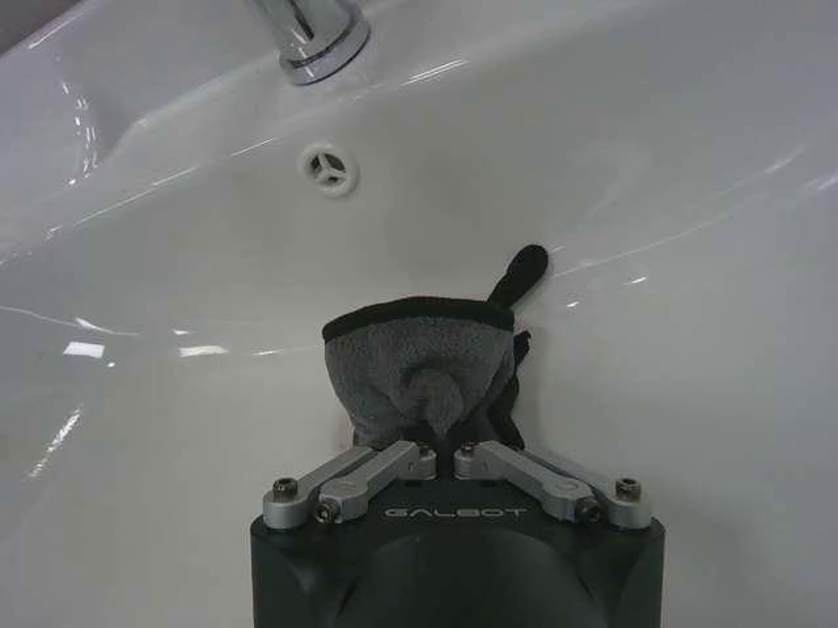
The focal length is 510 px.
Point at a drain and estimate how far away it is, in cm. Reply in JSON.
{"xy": [327, 164], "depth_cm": 24.4}
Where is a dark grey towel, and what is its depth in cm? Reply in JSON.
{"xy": [420, 366], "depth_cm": 17.8}
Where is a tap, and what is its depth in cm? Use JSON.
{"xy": [318, 33], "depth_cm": 24.5}
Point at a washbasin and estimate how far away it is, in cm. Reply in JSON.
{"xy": [211, 245], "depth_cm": 29.3}
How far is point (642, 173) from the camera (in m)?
0.212
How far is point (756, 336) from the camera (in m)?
0.202
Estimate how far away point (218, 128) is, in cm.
28.2
